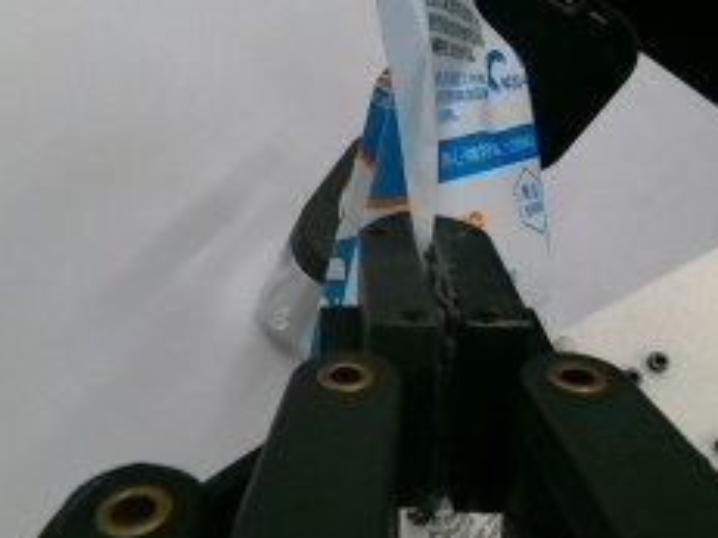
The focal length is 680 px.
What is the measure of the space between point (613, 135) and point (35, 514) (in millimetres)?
413

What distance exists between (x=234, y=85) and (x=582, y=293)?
0.229 m

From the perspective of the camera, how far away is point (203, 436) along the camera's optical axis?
0.277 meters

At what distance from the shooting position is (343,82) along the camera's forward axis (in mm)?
404

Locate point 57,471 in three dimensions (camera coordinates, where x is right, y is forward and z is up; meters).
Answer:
(-0.114, 0.253, -0.076)

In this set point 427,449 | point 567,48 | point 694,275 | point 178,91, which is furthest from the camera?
point 178,91

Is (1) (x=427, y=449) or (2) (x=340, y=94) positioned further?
(2) (x=340, y=94)

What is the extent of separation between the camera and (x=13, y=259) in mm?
285

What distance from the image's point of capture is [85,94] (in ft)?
1.108

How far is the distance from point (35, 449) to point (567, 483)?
242mm

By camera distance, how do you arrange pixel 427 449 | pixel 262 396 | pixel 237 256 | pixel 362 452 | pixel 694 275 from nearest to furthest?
pixel 362 452 < pixel 427 449 < pixel 694 275 < pixel 262 396 < pixel 237 256

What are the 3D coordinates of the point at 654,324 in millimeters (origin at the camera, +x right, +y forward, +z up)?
(68, 157, -13)

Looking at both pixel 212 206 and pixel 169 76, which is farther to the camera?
pixel 169 76

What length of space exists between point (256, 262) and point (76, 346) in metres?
0.090

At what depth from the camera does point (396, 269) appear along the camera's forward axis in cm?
9.6

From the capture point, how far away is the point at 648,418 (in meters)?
0.068

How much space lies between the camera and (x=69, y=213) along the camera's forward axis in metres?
0.304

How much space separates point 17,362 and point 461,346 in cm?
23.7

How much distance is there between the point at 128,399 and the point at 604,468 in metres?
0.245

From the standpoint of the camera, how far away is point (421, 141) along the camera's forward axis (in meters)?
0.111

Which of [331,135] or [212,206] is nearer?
[212,206]

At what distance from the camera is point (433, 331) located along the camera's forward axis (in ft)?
0.269

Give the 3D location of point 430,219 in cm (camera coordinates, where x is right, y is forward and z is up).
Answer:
(1.2, 11.2, 0.8)
